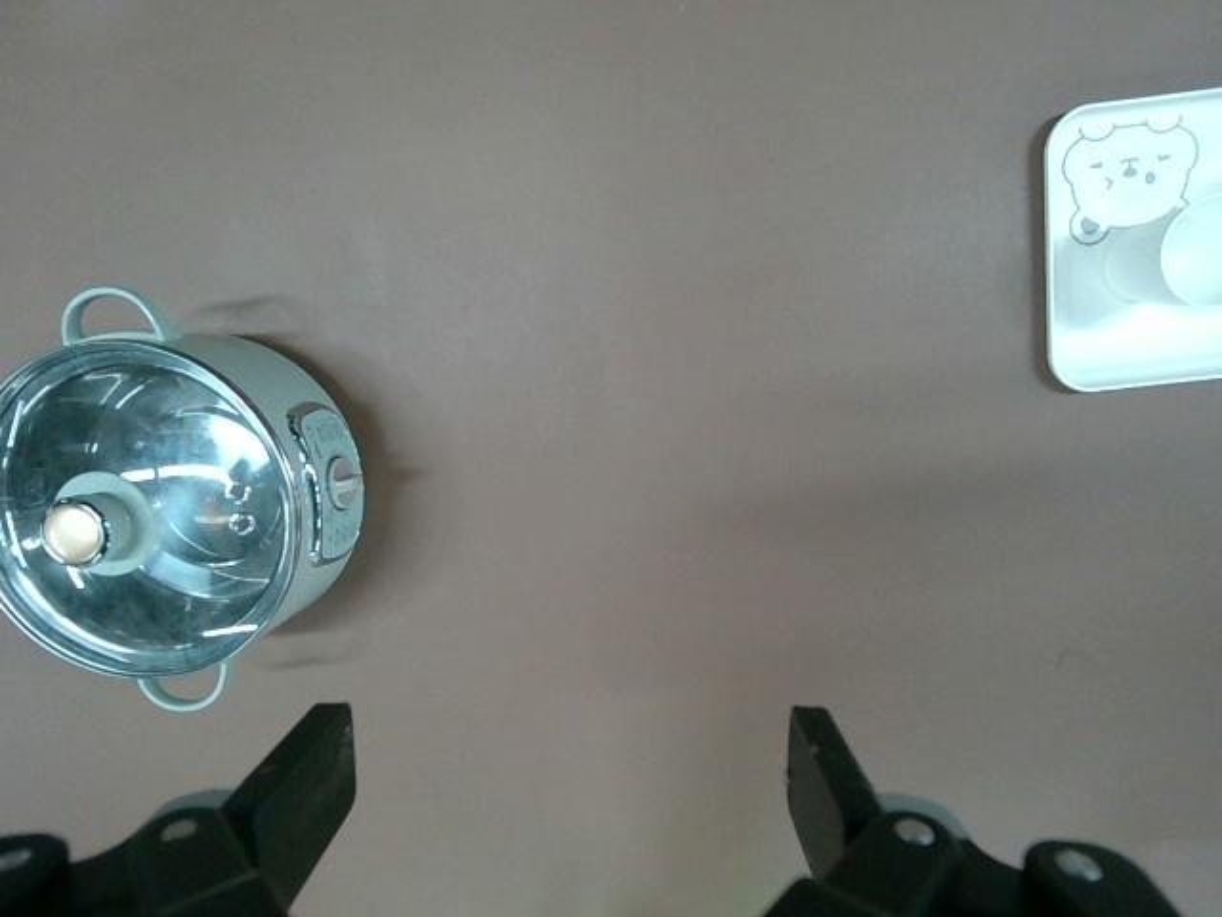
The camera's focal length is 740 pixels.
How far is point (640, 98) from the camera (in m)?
0.586
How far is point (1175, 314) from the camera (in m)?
0.592
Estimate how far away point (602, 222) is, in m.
0.602
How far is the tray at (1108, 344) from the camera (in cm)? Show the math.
Physical size ~ 22.1 cm
Opposite edges: (1132, 100), (1132, 386)
Apparent size = 386 - 100 = 286 px
Distance = focal length * physical size / apparent size = 740 * 22.1 / 286 = 57.2 cm
